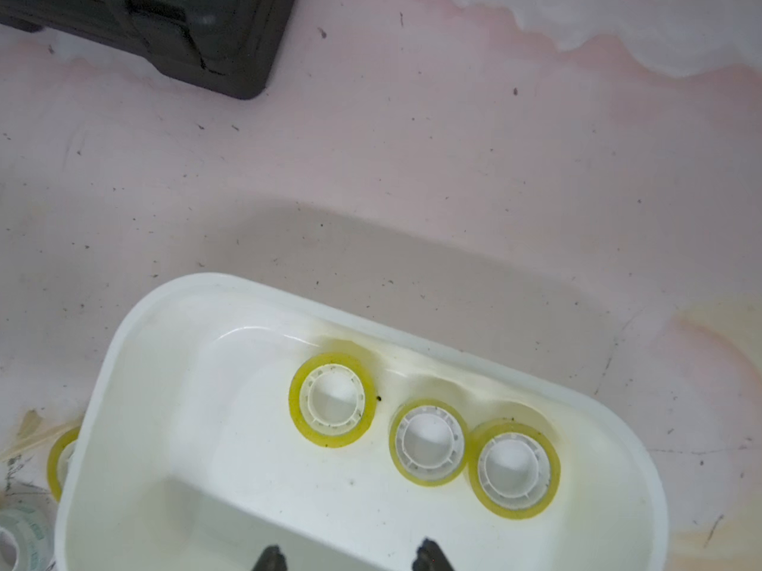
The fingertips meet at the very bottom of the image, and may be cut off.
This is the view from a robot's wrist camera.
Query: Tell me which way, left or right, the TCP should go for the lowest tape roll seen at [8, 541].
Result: left
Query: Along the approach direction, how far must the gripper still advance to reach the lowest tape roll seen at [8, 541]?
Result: 4.2 in
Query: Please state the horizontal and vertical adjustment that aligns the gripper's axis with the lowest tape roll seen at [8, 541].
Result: 8.4 in to the left, then 5.2 in down
